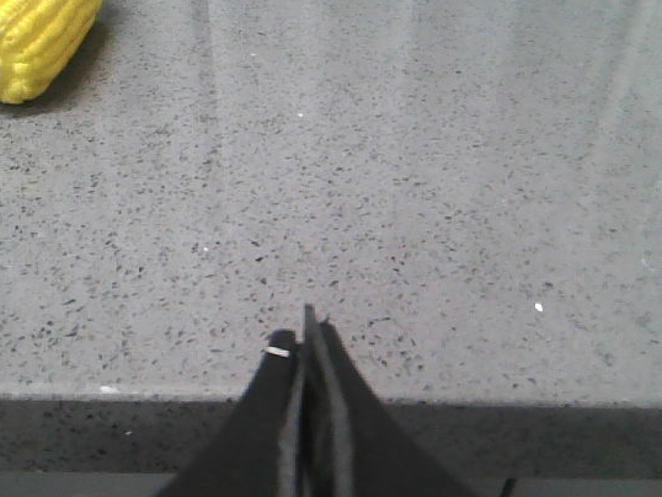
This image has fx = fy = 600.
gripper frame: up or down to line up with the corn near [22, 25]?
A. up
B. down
A
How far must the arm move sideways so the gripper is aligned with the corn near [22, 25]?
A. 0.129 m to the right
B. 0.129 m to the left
B
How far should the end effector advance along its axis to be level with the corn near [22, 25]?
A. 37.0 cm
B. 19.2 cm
B
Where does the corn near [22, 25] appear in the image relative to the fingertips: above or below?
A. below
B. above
B
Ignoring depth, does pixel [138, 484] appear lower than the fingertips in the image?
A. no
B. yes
B
